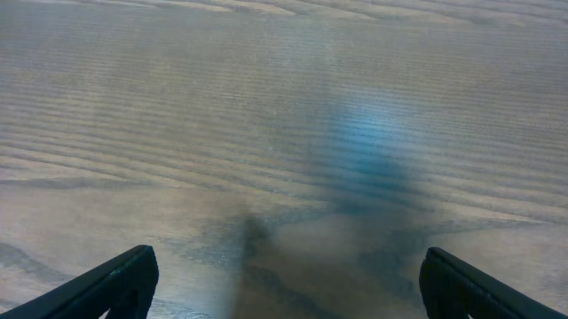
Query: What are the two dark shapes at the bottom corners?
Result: gripper fingers
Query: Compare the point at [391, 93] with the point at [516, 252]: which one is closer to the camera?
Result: point at [516, 252]
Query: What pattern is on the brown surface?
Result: wavy wood grain
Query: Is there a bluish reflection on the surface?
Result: Yes, there is a bluish reflection on it.
